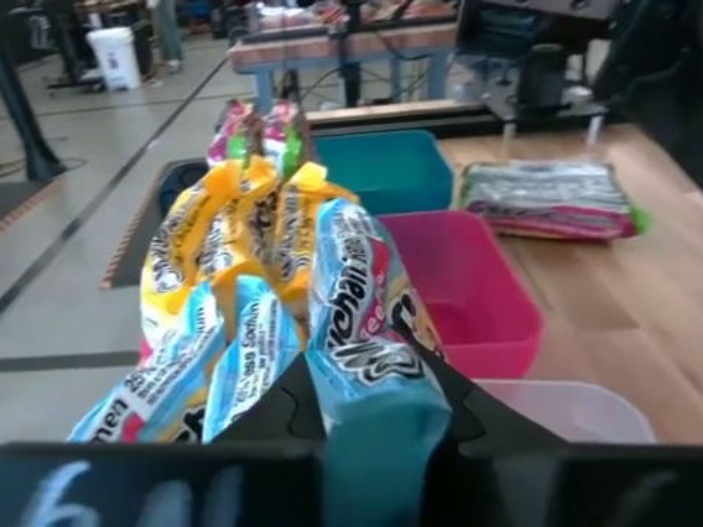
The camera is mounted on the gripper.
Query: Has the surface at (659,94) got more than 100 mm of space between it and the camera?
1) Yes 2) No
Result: 1
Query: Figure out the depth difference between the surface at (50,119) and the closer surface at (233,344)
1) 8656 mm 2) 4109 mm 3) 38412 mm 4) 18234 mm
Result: 2
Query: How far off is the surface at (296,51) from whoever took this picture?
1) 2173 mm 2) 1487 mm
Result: 2
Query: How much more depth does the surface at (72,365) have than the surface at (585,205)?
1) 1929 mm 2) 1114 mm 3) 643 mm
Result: 2
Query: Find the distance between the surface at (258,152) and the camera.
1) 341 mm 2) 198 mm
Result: 1
